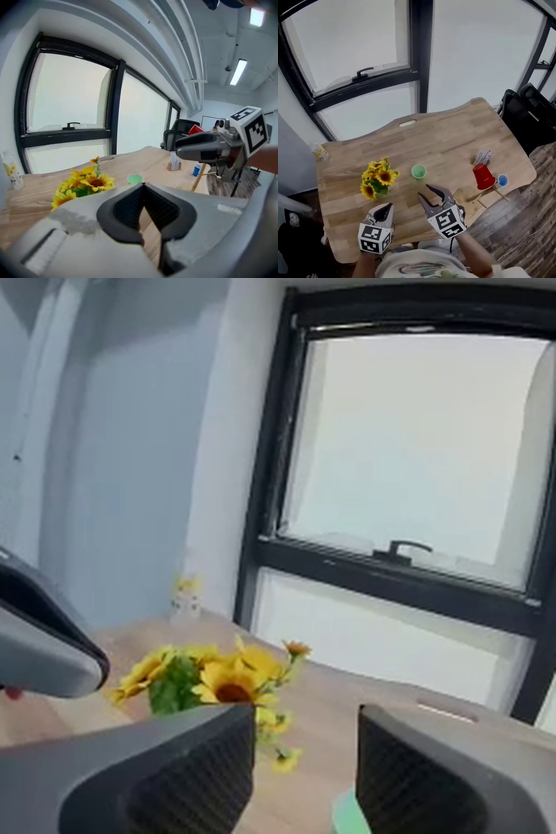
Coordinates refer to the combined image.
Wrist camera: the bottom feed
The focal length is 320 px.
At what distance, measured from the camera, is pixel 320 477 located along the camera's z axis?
1.05m

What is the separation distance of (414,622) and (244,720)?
90.2cm

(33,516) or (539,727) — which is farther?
(33,516)

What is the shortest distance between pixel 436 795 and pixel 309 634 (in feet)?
3.41

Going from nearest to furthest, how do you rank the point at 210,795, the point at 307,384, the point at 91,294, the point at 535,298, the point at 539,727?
the point at 210,795 → the point at 535,298 → the point at 539,727 → the point at 307,384 → the point at 91,294

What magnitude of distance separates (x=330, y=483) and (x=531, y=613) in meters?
0.70

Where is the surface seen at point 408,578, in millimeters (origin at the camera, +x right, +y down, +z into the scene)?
(363, 64, 863)

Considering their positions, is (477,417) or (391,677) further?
(391,677)

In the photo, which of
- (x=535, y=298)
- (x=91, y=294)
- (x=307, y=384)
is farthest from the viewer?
(x=91, y=294)

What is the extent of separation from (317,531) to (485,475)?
54.8 cm

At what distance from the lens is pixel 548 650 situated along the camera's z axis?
2.093 ft

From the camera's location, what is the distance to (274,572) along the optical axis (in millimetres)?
1122

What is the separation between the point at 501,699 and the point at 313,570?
27.05 inches

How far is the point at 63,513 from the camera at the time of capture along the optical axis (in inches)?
50.51

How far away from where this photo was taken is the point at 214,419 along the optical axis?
2.770 feet

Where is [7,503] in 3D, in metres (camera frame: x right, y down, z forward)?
(-1.031, -0.194, 1.045)

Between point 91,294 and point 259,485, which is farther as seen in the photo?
point 91,294

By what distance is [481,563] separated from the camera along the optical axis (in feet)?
2.67

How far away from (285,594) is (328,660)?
0.27 meters

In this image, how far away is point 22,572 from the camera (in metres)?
0.17

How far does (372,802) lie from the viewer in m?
0.09

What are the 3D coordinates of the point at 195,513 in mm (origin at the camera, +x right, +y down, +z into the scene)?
(-227, -114, 873)

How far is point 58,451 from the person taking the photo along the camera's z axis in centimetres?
130.4
